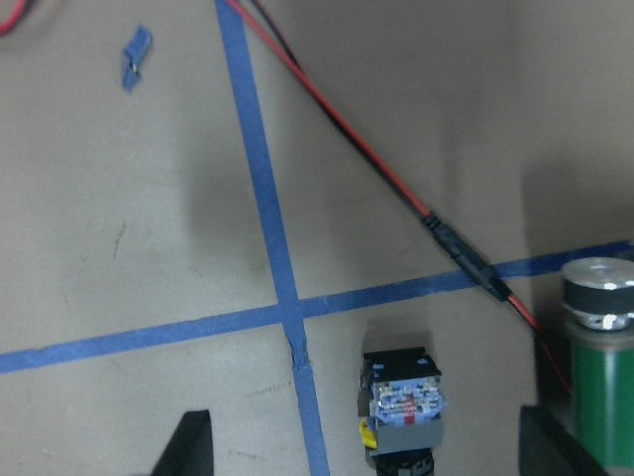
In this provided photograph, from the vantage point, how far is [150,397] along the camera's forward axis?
0.825 feet

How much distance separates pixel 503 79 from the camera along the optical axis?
228 mm

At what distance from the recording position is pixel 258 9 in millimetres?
212

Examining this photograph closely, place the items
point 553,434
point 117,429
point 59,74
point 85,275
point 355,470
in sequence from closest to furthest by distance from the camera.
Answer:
point 553,434 < point 59,74 < point 85,275 < point 117,429 < point 355,470

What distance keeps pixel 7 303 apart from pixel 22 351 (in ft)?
0.081

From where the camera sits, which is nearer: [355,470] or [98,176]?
[98,176]

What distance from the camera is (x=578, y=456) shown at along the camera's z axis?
4.48 inches

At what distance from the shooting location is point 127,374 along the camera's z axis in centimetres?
24.7

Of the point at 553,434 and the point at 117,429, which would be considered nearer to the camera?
the point at 553,434

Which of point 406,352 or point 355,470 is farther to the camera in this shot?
point 355,470

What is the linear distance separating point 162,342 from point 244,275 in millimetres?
52

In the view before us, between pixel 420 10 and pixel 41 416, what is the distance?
0.262 m

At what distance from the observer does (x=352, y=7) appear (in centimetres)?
21.5

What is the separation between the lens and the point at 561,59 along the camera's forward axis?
22.9 centimetres

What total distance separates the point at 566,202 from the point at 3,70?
0.259m

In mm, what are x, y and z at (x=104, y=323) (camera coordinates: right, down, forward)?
(-101, 40, 240)

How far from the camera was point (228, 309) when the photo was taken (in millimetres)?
244

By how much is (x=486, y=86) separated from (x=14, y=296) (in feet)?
0.776

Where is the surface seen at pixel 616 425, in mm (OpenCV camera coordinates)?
(118, 74, 196)

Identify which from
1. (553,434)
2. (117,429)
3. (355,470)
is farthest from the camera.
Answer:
(355,470)

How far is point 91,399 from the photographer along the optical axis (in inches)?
9.80

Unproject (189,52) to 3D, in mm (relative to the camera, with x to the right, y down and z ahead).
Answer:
(-54, -78, 213)

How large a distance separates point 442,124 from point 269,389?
0.510ft
